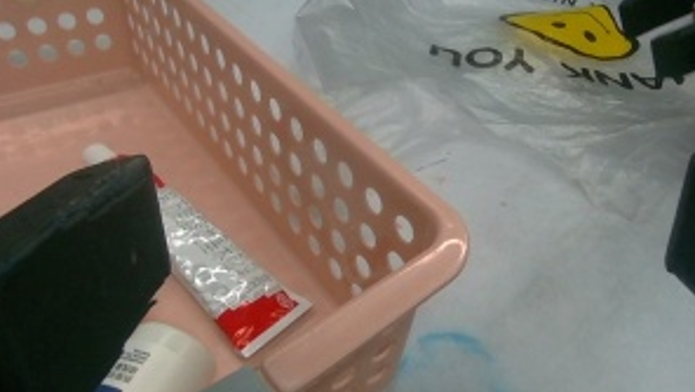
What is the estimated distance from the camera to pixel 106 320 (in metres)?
0.071

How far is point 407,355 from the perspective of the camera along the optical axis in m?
0.198

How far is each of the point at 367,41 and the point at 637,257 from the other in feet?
0.800

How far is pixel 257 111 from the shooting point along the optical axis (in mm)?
210

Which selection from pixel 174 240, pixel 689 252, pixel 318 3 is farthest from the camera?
pixel 318 3

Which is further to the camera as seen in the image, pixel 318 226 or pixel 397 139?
pixel 397 139

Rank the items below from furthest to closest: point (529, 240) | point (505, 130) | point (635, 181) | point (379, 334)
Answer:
1. point (505, 130)
2. point (635, 181)
3. point (529, 240)
4. point (379, 334)

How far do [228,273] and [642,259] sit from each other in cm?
19.4

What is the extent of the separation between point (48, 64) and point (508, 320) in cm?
29.0

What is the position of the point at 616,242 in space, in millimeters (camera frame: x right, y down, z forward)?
(136, 24, 245)

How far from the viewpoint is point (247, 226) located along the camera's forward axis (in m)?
0.242

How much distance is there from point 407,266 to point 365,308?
17 millimetres

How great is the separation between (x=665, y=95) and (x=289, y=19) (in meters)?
0.289

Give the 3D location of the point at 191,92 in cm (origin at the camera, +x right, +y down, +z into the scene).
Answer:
(-7.8, -5.2, 26.8)

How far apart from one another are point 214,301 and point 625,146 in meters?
0.257

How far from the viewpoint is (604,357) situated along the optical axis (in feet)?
0.650

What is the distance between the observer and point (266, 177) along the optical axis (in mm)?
224

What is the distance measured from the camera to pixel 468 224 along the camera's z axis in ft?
0.827

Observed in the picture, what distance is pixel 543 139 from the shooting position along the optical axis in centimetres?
30.5

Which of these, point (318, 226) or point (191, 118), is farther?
point (191, 118)

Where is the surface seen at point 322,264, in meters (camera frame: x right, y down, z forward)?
(-0.009, 0.028, 0.209)

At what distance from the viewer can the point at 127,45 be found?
325 millimetres

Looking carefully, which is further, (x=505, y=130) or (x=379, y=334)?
(x=505, y=130)
